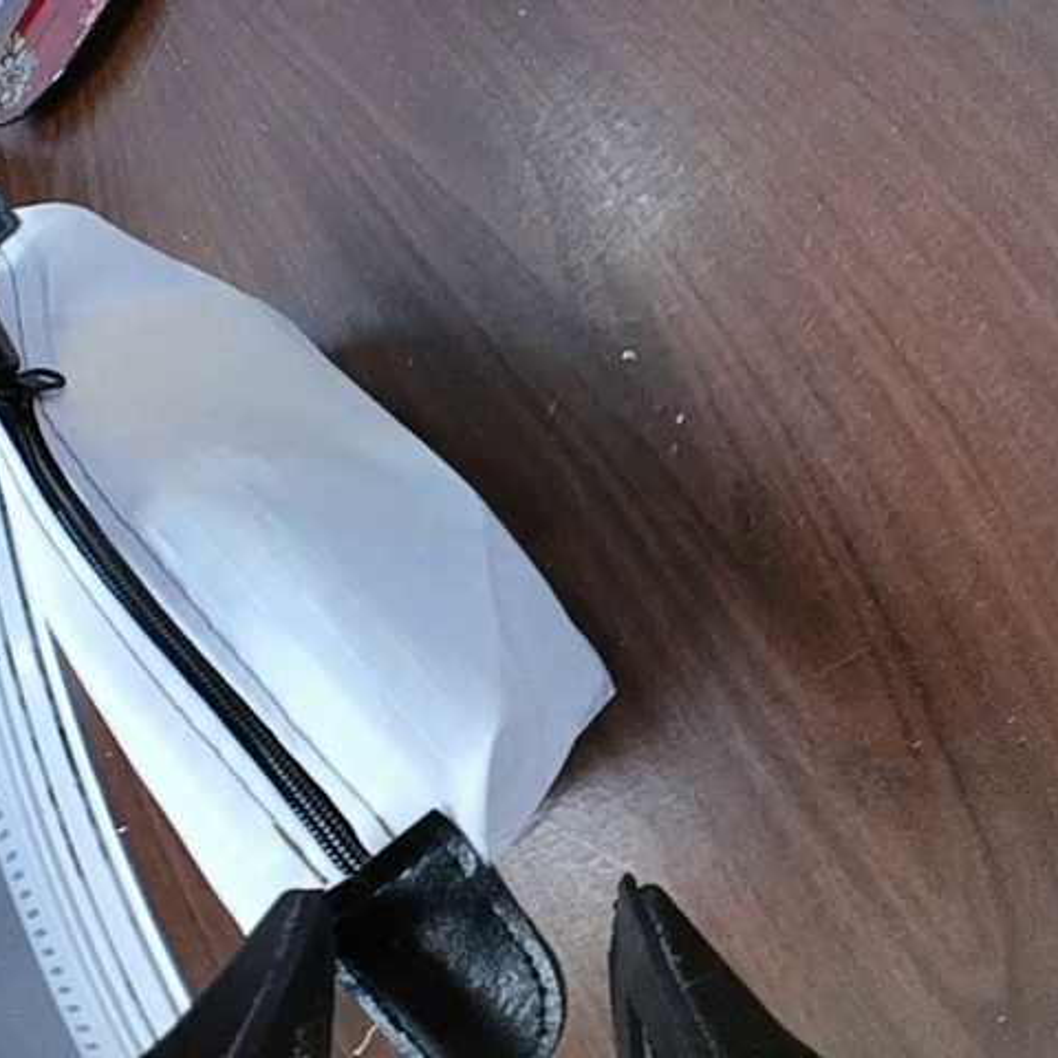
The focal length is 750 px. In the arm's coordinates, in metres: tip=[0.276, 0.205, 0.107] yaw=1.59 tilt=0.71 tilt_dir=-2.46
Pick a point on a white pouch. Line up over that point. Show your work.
White pouch: pixel (331, 567)
Going straight down, the gripper lands at: (470, 924)
Gap right in the picture: about -0.024 m
Gap up in the picture: about 0.049 m
Picture right, in the arm's axes = (cos(yaw), sin(yaw)) = (cos(1.59), sin(1.59)) = (-0.019, 1.000)
Picture up, in the arm's axes = (-sin(yaw), cos(yaw)) = (-1.000, -0.019)
Move = gap right * picture right + gap up * picture up = -0.024 * (-0.019, 1.000) + 0.049 * (-1.000, -0.019) = (-0.049, -0.025) m
Goal = tip + move = (0.276, 0.205) + (-0.049, -0.025) = (0.227, 0.180) m
Distance to move = sqrt((-0.049)^2 + (-0.025)^2) = 0.055 m
Lined up already (within 0.02 m)? 0.055 >= 0.02, so no
